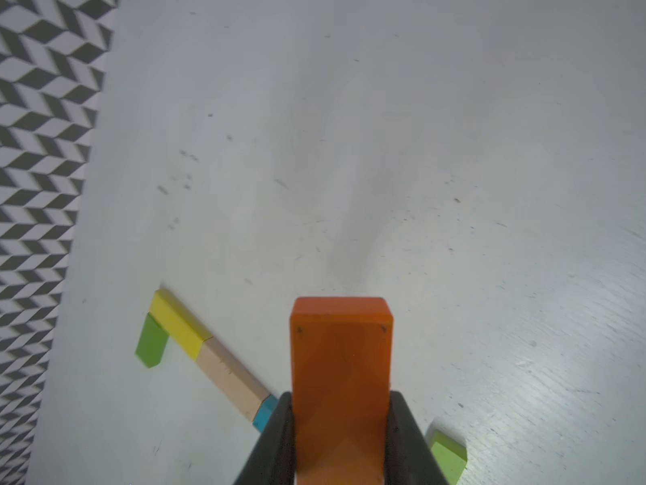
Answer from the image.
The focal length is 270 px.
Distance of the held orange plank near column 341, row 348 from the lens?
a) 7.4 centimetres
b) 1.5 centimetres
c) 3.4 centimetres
a)
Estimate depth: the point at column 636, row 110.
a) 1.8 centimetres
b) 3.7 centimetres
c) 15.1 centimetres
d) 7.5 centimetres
c)
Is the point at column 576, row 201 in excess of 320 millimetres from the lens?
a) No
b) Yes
a)
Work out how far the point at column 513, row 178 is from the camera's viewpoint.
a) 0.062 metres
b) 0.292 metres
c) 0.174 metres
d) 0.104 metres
c)
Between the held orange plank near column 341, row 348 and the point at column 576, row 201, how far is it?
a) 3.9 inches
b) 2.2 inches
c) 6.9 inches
c)
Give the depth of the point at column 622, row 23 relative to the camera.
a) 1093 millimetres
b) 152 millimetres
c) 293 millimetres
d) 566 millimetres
b)
